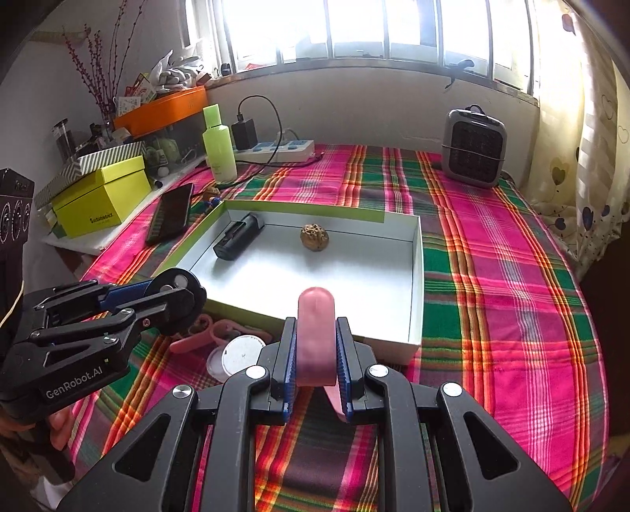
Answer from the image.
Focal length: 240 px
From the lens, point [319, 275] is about 23.4 centimeters away.
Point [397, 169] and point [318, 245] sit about 26.4 centimeters from each other.
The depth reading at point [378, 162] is 43.1 centimeters.
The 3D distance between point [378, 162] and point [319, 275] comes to 31.3 centimeters.
